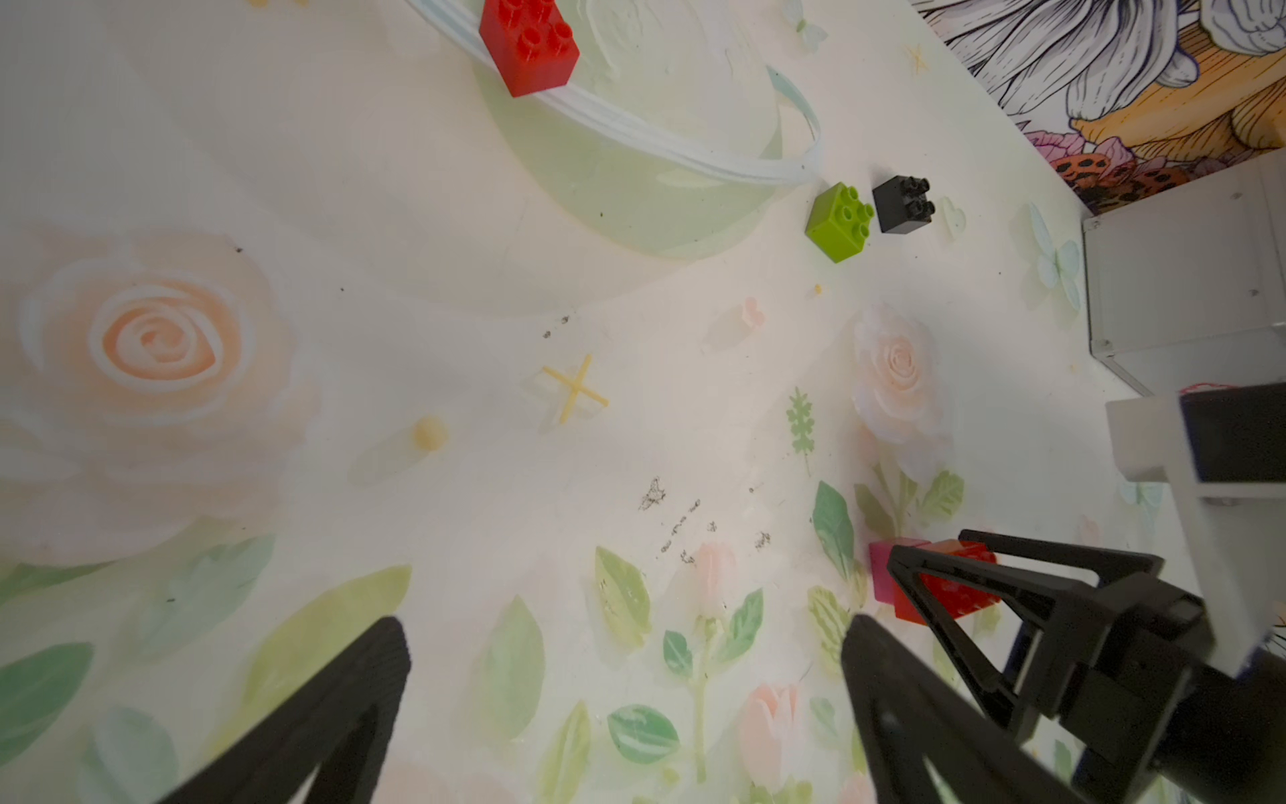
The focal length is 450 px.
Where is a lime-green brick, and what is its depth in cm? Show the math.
Location: (837, 227)
Opposite edges: (817, 198), (863, 245)
Size in pixels = sqrt((863 - 817)**2 + (245 - 198)**2) = 66 px
Real size ~ 4.1 cm
Depth = focal length * real size / size in pixels = 450 * 4.1 / 66 = 28.0 cm
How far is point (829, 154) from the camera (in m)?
0.316
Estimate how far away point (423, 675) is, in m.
0.159
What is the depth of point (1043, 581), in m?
0.183
